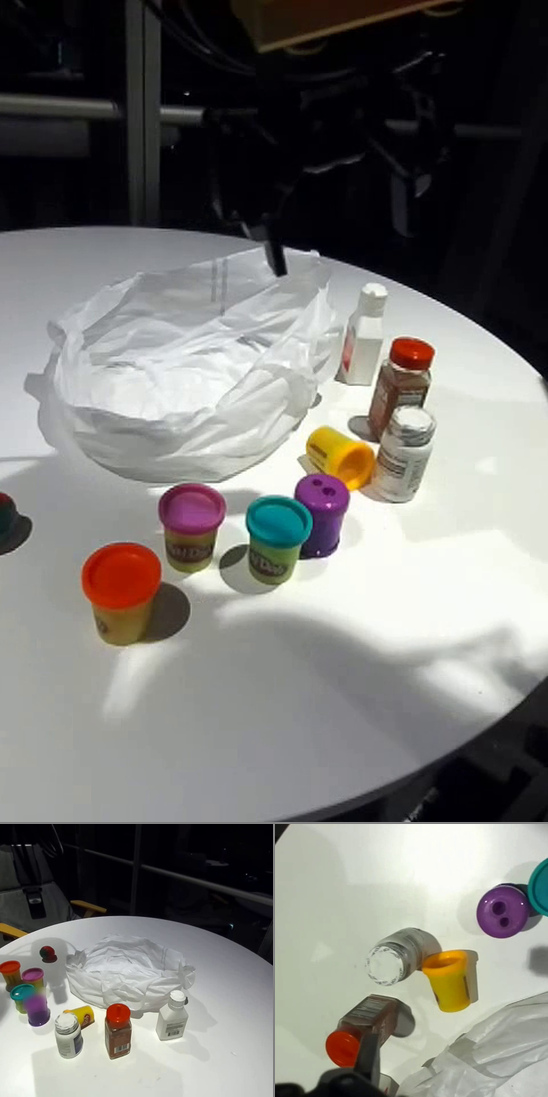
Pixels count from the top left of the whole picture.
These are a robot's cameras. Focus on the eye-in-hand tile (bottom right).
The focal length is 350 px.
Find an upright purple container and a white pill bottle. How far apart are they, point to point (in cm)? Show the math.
Upright purple container: pixel (504, 912), depth ≈ 31.0 cm
White pill bottle: pixel (401, 954), depth ≈ 31.9 cm
Difference across the image ≈ 9.8 cm
Depth difference = 31.9 - 31.0 = 0.9 cm
Straight-line distance = √(difference across the image² + depth difference²) = √(9.8² + 0.9²) = 9.8 cm
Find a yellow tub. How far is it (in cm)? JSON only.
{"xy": [451, 983], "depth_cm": 35.8}
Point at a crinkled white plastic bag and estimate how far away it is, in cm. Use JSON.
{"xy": [535, 1076], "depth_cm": 41.1}
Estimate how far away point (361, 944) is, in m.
0.428
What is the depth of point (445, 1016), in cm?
42.7
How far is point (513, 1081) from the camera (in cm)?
42.6
